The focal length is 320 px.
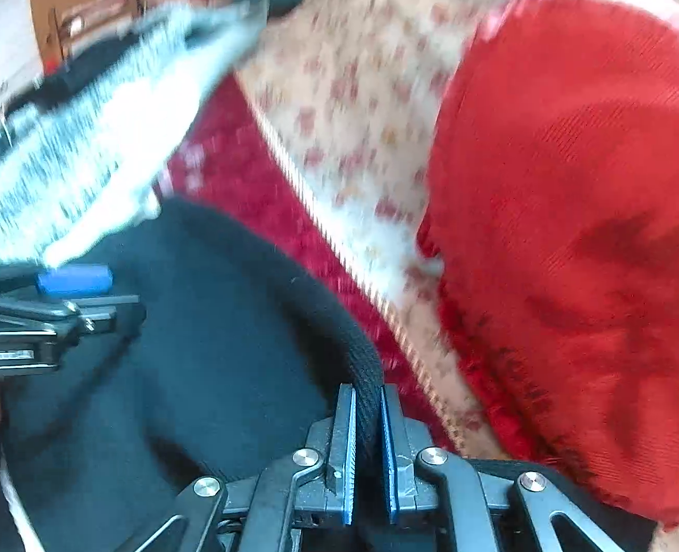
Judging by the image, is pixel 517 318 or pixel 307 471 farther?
pixel 517 318

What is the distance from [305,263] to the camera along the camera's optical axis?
0.230 m

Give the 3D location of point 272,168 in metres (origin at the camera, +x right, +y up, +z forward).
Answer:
(-0.066, 0.106, 0.297)

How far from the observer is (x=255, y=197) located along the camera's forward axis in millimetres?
283

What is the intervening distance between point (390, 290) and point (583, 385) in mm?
164

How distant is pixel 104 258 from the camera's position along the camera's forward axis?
0.638 feet

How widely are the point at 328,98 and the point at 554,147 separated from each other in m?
0.354

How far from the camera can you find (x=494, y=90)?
131 mm

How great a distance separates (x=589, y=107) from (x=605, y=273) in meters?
0.074

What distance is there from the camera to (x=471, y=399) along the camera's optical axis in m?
0.187

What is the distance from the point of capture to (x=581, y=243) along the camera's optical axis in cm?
11.0

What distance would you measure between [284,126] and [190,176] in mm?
141

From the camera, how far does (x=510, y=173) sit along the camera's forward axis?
13.2 centimetres

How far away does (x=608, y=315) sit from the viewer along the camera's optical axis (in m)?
0.105

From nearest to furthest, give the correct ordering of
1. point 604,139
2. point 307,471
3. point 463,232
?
1. point 307,471
2. point 604,139
3. point 463,232

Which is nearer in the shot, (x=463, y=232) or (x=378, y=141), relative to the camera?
(x=463, y=232)

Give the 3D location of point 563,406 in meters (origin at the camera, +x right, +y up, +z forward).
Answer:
(0.123, -0.069, 0.133)

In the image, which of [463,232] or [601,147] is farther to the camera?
[463,232]

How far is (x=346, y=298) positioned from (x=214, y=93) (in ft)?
1.066

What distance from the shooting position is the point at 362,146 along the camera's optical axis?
1.169 feet

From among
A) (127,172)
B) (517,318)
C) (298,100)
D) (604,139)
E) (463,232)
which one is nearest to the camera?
(604,139)

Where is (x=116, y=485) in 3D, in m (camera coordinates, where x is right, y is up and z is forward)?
(-0.113, -0.097, 0.102)

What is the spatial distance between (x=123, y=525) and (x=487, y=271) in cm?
23.6
